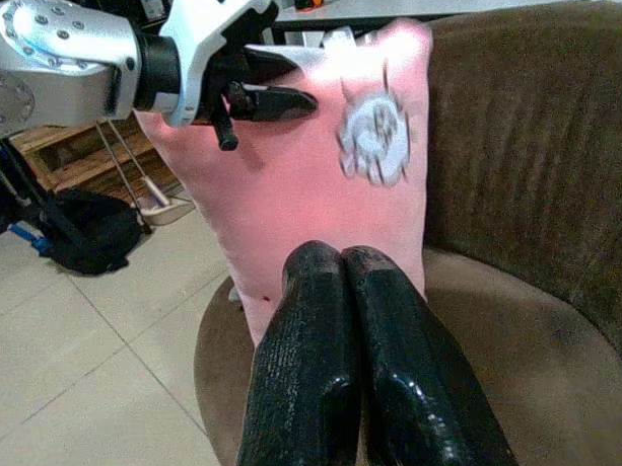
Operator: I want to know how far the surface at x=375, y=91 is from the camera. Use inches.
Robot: 14.2 in
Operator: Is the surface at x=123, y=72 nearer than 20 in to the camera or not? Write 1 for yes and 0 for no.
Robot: 1
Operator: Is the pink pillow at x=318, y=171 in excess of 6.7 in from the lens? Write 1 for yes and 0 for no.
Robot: 1
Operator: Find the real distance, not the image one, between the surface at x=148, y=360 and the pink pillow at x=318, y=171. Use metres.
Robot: 1.019 m
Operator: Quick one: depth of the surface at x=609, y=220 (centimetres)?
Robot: 51.9 cm
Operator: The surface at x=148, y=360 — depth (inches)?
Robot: 46.1 in
